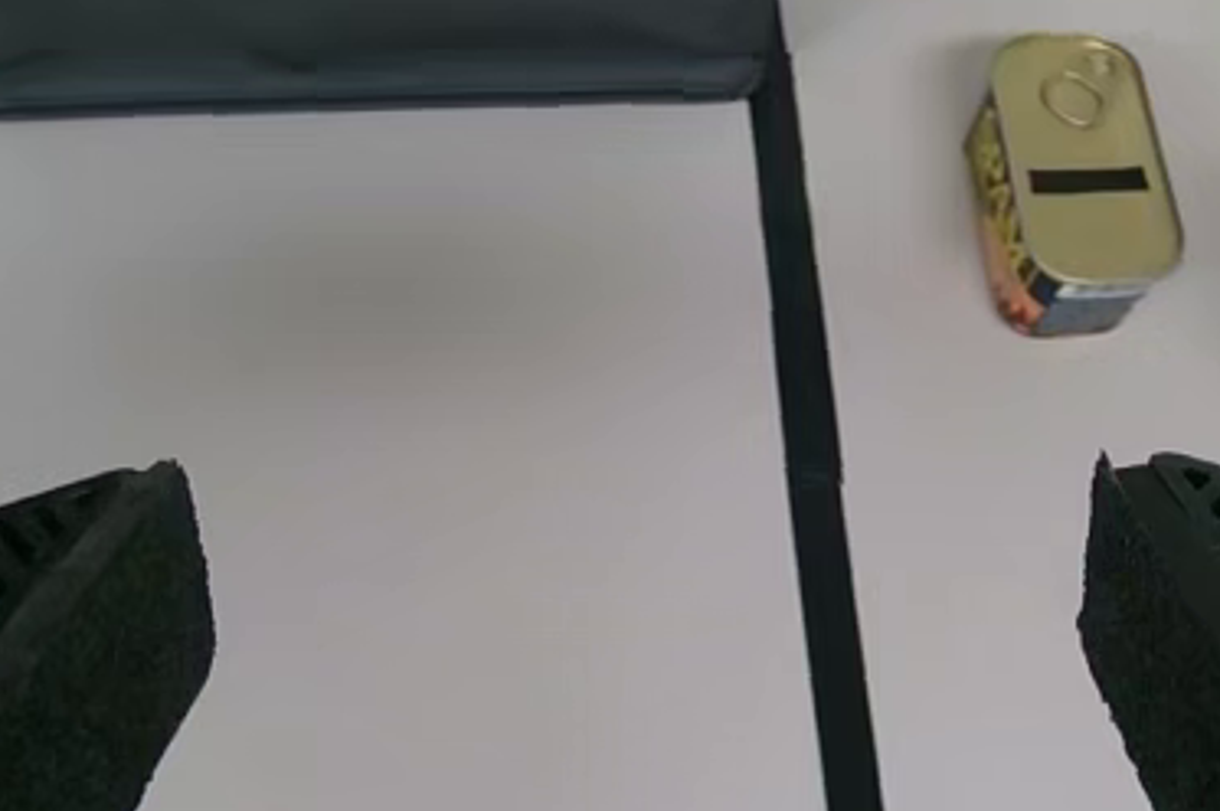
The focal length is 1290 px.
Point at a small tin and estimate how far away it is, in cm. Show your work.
Pixel: (1074, 194)
Edges: (1030, 36), (1104, 331)
Size in the image = sqrt((1104 - 1030)**2 + (331 - 36)**2) = 304 px
Actual size ~ 10.8 cm
Depth = focal length * actual size / size in the image = 1290 * 10.8 / 304 = 45.8 cm
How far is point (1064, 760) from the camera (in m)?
0.41
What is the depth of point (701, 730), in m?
0.40
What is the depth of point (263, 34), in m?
0.44
